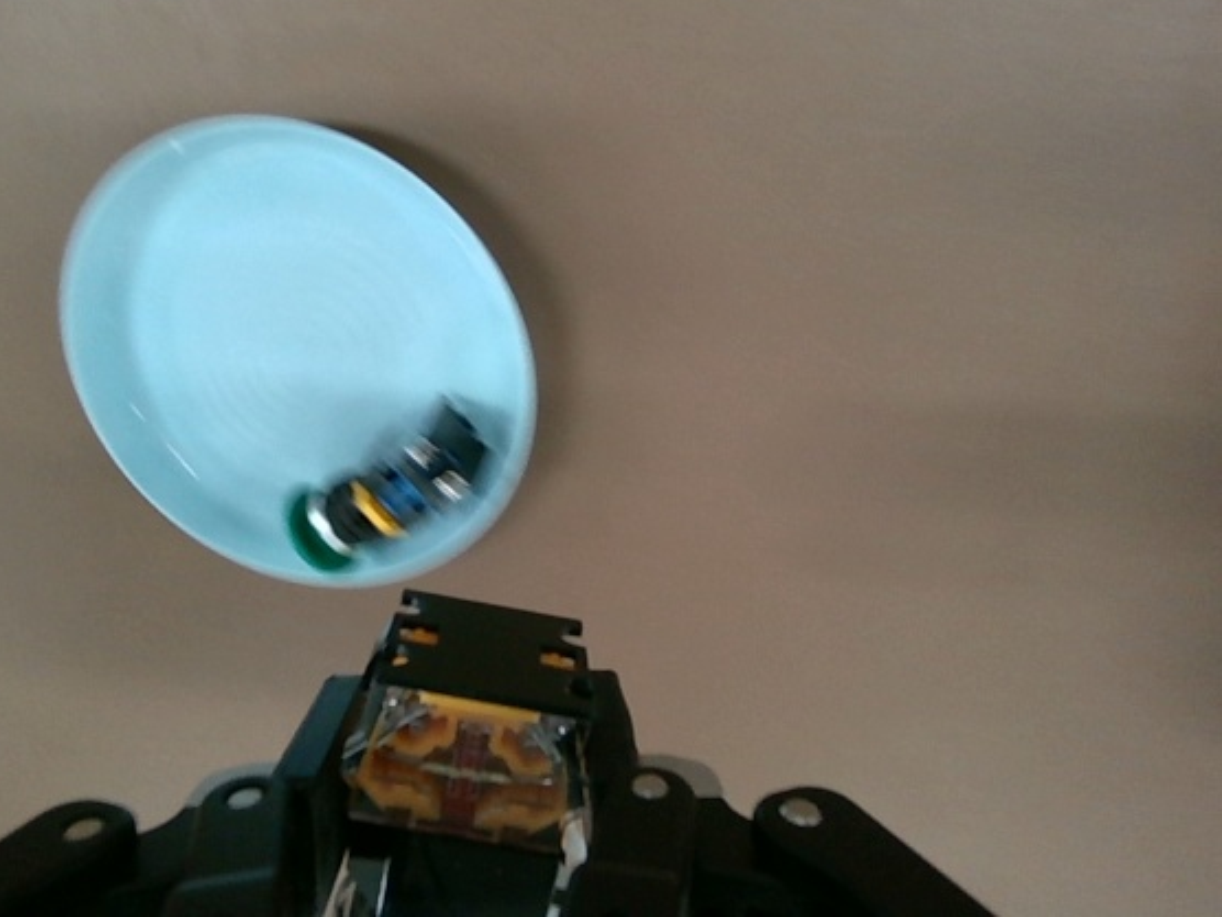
What 3D move in camera directions (left/right, up/down, forward/back) takes the orange switch near x=471, y=759 to the position of the light-blue plate near x=231, y=302? In millimeters, please.
left by 106mm, up by 90mm, forward by 205mm
Is the light-blue plate near x=231, y=302 narrower than a width of 90mm? (Y/N)
N
